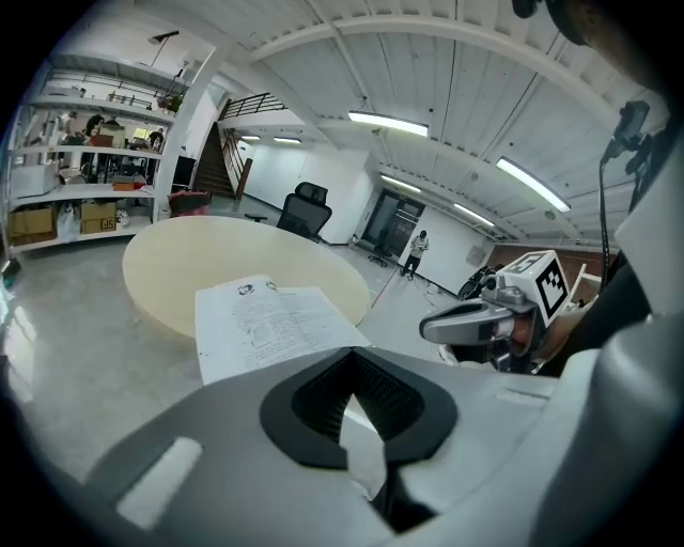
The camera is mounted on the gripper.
**What's the depth to the spot at pixel (454, 269)?**
~4.81 m

**What's the depth to the spot at pixel (274, 145)?**
~4.53 m

**What's the depth to the spot at pixel (252, 135)?**
~4.35 m

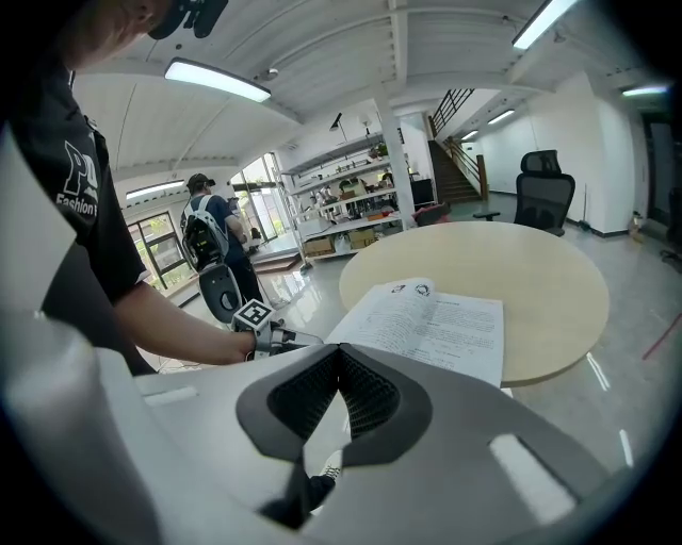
**What's the depth to the spot at pixel (361, 167)?**
~2.25 m

**What's the depth to the spot at pixel (405, 221)?**
~2.44 m

**What's the depth to the spot at pixel (308, 199)?**
~2.90 m

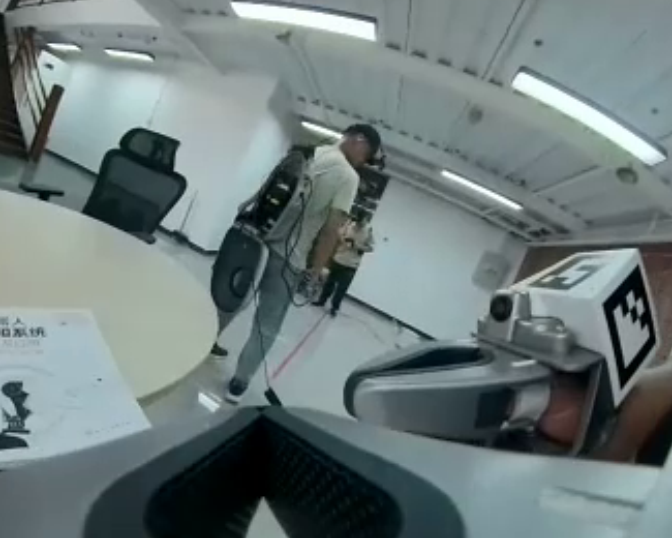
**What's the depth to the spot at pixel (42, 191)?**
~0.96 m

**What's the depth to the spot at pixel (302, 110)?**
~4.74 m

**What's the depth to the spot at pixel (178, 32)?**
~2.92 m

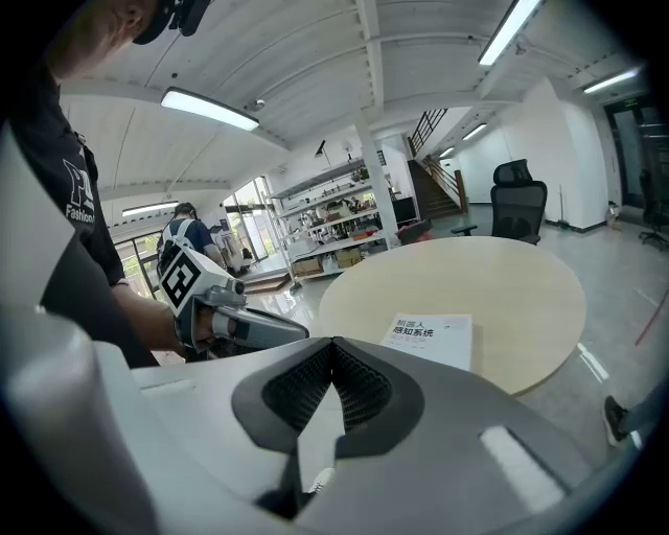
**What's the depth to the spot at pixel (230, 168)?**
~2.79 m

**What's the depth to the spot at pixel (231, 173)?**
~3.03 m

**What's the depth to the spot at pixel (343, 206)?**
~2.64 m

